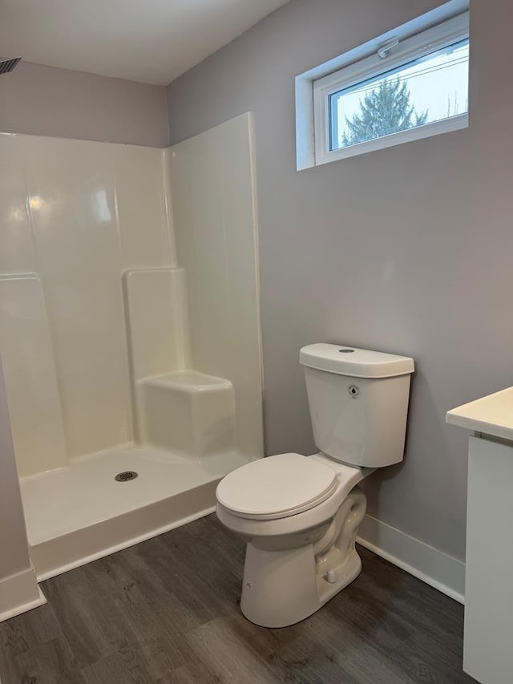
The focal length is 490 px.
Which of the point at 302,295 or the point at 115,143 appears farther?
the point at 115,143

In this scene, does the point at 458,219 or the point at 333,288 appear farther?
the point at 333,288

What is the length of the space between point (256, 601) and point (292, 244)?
136 centimetres

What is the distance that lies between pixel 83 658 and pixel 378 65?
2.19 m

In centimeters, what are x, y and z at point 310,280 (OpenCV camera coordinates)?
(22, -26, 205)

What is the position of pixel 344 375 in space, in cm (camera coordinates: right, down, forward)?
(30, 11, 168)

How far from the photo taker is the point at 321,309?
79.4 inches

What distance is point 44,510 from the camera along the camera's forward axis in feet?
7.02

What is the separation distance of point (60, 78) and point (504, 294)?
2.29m

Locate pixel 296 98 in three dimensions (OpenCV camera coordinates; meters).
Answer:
(0.16, -0.97, 1.97)

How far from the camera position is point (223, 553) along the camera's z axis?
1974mm

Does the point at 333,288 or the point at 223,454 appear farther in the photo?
the point at 223,454

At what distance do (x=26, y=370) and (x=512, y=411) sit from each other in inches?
84.6

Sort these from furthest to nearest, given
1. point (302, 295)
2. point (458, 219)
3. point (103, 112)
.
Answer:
1. point (103, 112)
2. point (302, 295)
3. point (458, 219)

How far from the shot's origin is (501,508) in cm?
103

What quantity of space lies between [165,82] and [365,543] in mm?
2524

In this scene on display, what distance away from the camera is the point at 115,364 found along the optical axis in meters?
2.75

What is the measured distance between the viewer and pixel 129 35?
2.12 metres

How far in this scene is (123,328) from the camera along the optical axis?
276cm

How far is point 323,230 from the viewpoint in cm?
195

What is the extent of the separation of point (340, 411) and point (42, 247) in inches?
67.0

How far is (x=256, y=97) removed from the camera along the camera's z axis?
2148 millimetres

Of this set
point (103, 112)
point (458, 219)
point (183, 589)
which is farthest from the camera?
point (103, 112)
